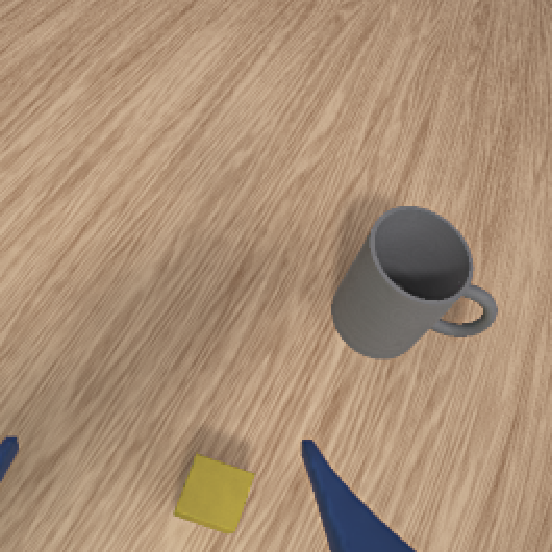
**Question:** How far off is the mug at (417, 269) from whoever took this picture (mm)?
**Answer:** 403 mm

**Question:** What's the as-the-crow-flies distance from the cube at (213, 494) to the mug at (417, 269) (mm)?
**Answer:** 217 mm

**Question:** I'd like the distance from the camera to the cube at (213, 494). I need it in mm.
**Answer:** 294 mm

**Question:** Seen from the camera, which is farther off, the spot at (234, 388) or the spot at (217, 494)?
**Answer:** The spot at (234, 388)

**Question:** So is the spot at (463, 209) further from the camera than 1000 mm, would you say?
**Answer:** No

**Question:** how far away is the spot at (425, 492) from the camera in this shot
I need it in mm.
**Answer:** 353 mm

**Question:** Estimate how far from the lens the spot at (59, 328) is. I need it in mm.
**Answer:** 361 mm

